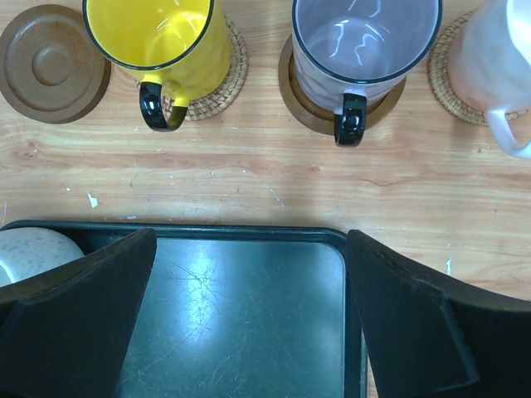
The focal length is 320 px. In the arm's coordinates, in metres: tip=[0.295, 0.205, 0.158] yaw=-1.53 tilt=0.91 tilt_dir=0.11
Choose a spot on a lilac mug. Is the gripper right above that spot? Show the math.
Lilac mug: at (364, 42)
Spot straight below the gripper: (268, 225)
Gap right in the picture ≈ 0.079 m
Gap up in the picture ≈ 0.149 m
Picture right, in the arm's axes = (cos(yaw), sin(yaw)) = (cos(-1.53), sin(-1.53)) = (0.041, -0.999)
Picture up, in the arm's axes = (-sin(yaw), cos(yaw)) = (0.999, 0.041)
Move = gap right × picture right + gap up × picture up = 0.079 × (0.041, -0.999) + 0.149 × (0.999, 0.041) = (0.152, -0.073) m
Goal = tip + move = (0.295, 0.205) + (0.152, -0.073) = (0.447, 0.132) m
Distance to move = √(0.152² + (-0.073)²) = 0.169 m
Lined up (within 0.02 m)? 0.169 ≥ 0.02, so no
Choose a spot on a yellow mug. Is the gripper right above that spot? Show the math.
Yellow mug: at (157, 33)
Spot straight below the gripper: (268, 225)
Gap right in the picture ≈ -0.098 m
Gap up in the picture ≈ 0.169 m
Picture right, in the arm's axes = (cos(yaw), sin(yaw)) = (cos(-1.53), sin(-1.53)) = (0.041, -0.999)
Picture up, in the arm's axes = (-sin(yaw), cos(yaw)) = (0.999, 0.041)
Move = gap right × picture right + gap up × picture up = -0.098 × (0.041, -0.999) + 0.169 × (0.999, 0.041) = (0.165, 0.105) m
Goal = tip + move = (0.295, 0.205) + (0.165, 0.105) = (0.460, 0.310) m
Distance to move = √(0.165² + 0.105²) = 0.196 m
Lined up (within 0.02 m)? 0.196 ≥ 0.02, so no
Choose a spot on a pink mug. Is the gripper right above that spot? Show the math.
Pink mug: at (494, 49)
Spot straight below the gripper: (268, 225)
Gap right in the picture ≈ 0.148 m
Gap up in the picture ≈ 0.114 m
Picture right, in the arm's axes = (cos(yaw), sin(yaw)) = (cos(-1.53), sin(-1.53)) = (0.041, -0.999)
Picture up, in the arm's axes = (-sin(yaw), cos(yaw)) = (0.999, 0.041)
Move = gap right × picture right + gap up × picture up = 0.148 × (0.041, -0.999) + 0.114 × (0.999, 0.041) = (0.120, -0.143) m
Goal = tip + move = (0.295, 0.205) + (0.120, -0.143) = (0.415, 0.062) m
Distance to move = √(0.120² + (-0.143)²) = 0.187 m
Lined up (within 0.02 m)? 0.187 ≥ 0.02, so no
